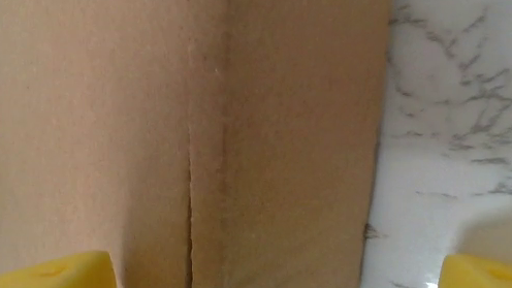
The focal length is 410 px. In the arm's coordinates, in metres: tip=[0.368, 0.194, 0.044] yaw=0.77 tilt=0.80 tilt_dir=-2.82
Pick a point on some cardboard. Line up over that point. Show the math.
Cardboard: pixel (165, 58)
Spot straight below the gripper: (277, 272)
Gap right in the image ≈ -0.002 m
Gap up in the image ≈ 0.048 m
Image right, in the arm's axes = (cos(yaw), sin(yaw)) = (cos(0.77), sin(0.77)) = (0.718, 0.696)
Image up, in the arm's axes = (-sin(yaw), cos(yaw)) = (-0.696, 0.718)
Move = gap right × image right + gap up × image up = -0.002 × (0.718, 0.696) + 0.048 × (-0.696, 0.718) = (-0.035, 0.033) m
Target = tip + move = (0.368, 0.194) + (-0.035, 0.033) = (0.333, 0.227) m
Distance to move = √((-0.035)² + 0.033²) = 0.048 m
Lined up before moving (within 0.02 m)? 0.048 ≥ 0.02, so no
